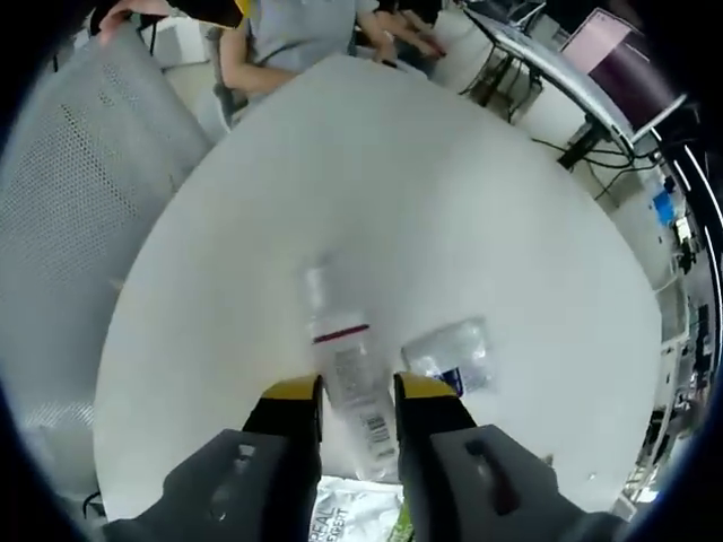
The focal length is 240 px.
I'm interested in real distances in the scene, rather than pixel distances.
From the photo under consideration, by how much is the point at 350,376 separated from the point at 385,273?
6.9cm

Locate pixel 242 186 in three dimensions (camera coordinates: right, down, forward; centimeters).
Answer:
(-8.5, -6.2, 15.3)

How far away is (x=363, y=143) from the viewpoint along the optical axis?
181mm

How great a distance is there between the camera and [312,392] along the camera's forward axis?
0.09 meters

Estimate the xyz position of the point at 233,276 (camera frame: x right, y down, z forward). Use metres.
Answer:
(-0.077, 0.003, 0.133)

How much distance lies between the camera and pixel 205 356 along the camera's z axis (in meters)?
0.12

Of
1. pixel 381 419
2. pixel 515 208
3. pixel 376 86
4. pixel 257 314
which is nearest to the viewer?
pixel 381 419

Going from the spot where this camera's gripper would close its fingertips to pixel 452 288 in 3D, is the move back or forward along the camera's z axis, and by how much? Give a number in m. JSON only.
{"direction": "forward", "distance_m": 0.025}

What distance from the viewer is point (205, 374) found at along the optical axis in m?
0.11

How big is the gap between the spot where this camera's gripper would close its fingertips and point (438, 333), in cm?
4.5

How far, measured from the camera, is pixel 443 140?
200 millimetres

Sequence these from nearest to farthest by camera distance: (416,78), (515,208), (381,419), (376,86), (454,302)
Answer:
(381,419) < (454,302) < (515,208) < (376,86) < (416,78)

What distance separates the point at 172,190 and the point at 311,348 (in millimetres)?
170

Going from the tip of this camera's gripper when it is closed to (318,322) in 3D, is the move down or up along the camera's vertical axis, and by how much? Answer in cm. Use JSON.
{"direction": "up", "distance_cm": 3.2}

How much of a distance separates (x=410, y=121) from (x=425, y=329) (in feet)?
0.64

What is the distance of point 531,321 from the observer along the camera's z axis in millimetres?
155

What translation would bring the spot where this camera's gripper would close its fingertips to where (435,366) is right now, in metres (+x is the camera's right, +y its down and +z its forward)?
(0.036, 0.002, 0.004)

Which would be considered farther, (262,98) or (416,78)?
(416,78)

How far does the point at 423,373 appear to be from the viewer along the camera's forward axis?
0.425ft

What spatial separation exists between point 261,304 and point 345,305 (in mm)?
49

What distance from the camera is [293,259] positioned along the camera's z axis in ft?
0.47

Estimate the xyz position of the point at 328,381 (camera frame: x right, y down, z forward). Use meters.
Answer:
(-0.014, 0.050, 0.100)

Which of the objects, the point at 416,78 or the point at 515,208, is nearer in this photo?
the point at 515,208

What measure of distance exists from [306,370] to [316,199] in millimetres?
110

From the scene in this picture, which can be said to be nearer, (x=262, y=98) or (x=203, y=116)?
(x=203, y=116)

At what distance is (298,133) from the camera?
0.576 ft

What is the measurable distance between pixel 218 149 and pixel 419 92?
23.8cm
